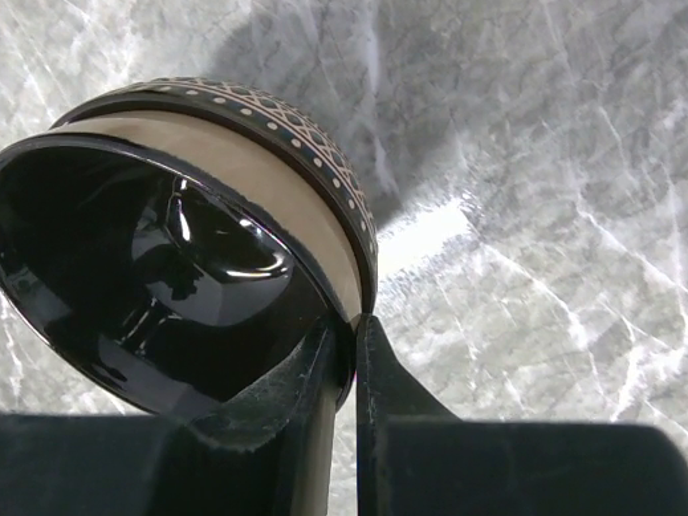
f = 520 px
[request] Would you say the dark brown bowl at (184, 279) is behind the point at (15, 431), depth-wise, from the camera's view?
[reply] yep
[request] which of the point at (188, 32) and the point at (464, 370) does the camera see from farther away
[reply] the point at (464, 370)
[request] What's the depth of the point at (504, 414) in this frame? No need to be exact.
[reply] 10 inches
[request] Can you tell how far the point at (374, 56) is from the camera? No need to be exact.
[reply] 7 inches
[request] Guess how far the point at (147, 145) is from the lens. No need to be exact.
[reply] 5 inches
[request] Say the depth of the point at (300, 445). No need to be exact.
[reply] 3 inches
